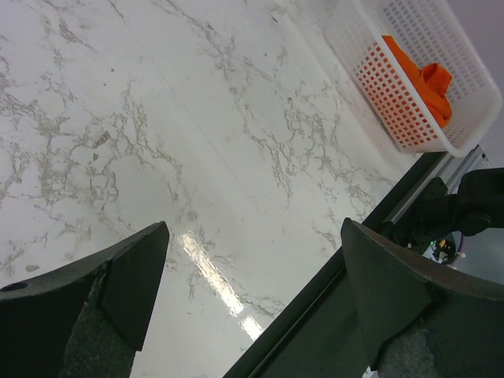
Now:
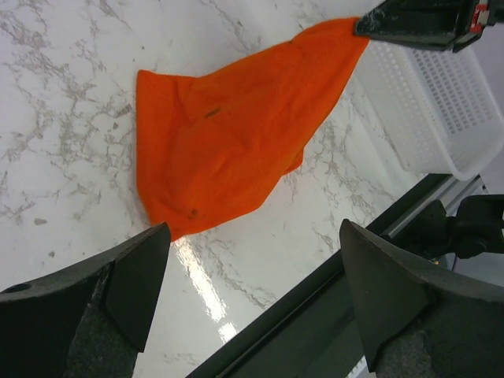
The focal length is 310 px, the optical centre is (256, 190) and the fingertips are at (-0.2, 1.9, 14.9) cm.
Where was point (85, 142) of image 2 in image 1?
[66, 178]
